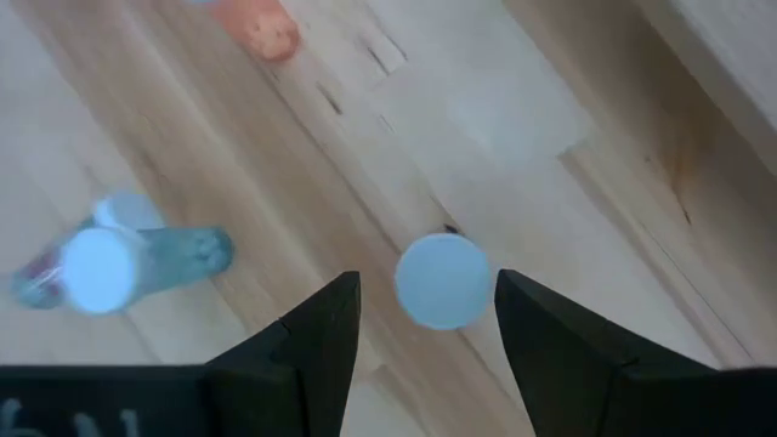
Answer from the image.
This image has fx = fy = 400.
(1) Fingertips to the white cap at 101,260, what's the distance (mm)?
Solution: 100
